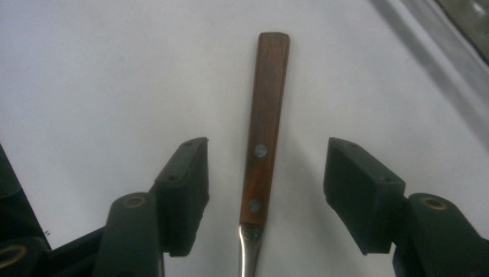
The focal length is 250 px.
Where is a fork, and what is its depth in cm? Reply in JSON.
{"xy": [263, 132], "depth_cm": 12.6}
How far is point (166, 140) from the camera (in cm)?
13.9
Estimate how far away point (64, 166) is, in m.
0.14
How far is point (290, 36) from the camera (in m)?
0.14
